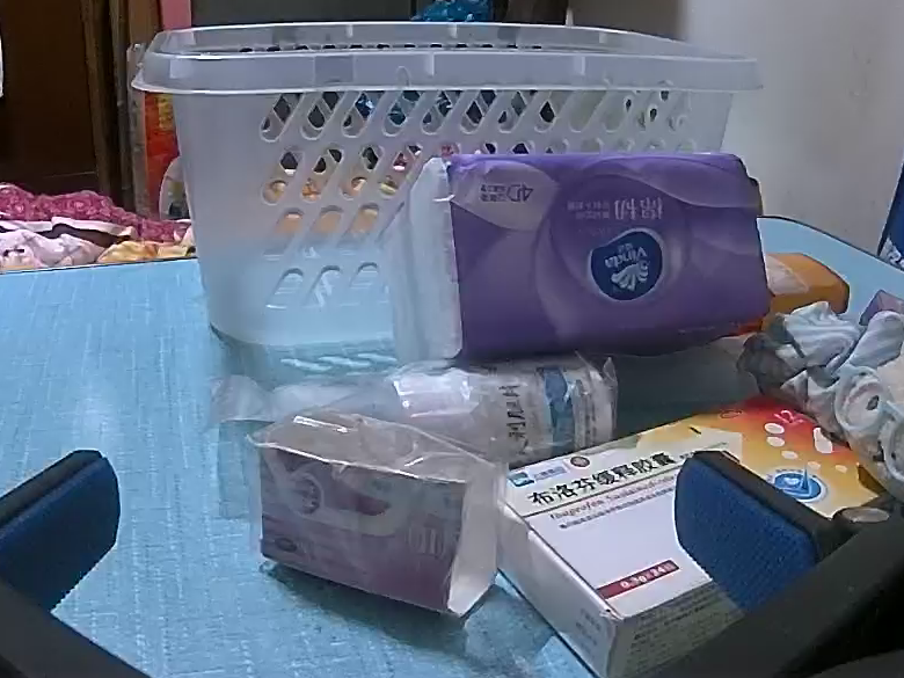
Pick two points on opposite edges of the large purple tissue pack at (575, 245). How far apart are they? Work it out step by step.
Actual span ≈ 6.6 cm
Endpoints: (572, 156), (579, 349)
Span in pixels = √((579 - 572)² + (349 - 156)²) = 193 px
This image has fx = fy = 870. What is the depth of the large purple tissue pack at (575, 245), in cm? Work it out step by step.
Depth = focal length · actual span / span in pixels = 870 · 6.6 / 193 = 29.8 cm
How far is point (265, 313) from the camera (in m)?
0.378
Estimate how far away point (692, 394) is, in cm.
30.6
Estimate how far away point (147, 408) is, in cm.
33.0
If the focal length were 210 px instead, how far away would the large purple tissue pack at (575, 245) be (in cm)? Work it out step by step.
Depth = focal length · actual span / span in pixels = 210 · 6.6 / 193 = 7.2 cm
